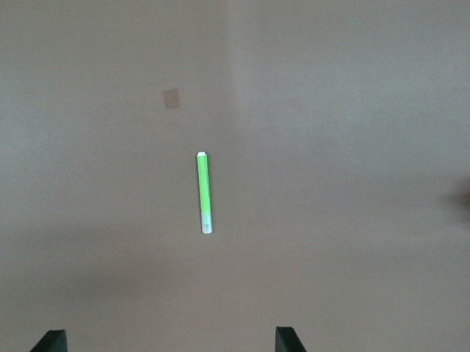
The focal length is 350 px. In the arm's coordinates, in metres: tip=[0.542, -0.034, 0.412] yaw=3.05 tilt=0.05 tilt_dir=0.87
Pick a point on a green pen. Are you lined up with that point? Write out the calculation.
Green pen: at (203, 193)
Where the gripper would land: (196, 206)
Error right in the picture: about 0.012 m
Error up in the picture: about 0.021 m
Picture right, in the arm's axes = (cos(yaw), sin(yaw)) = (cos(3.05), sin(3.05)) = (-0.996, 0.091)
Picture up, in the arm's axes = (-sin(yaw), cos(yaw)) = (-0.091, -0.996)
Move = error right * picture right + error up * picture up = 0.012 * (-0.996, 0.091) + 0.021 * (-0.091, -0.996) = (-0.014, -0.020) m
Target = tip + move = (0.542, -0.034) + (-0.014, -0.020) = (0.528, -0.054) m
Length of the move = sqrt((-0.014)^2 + (-0.020)^2) = 0.024 m
Lined up (within 0.02 m)? 0.024 >= 0.02, so no
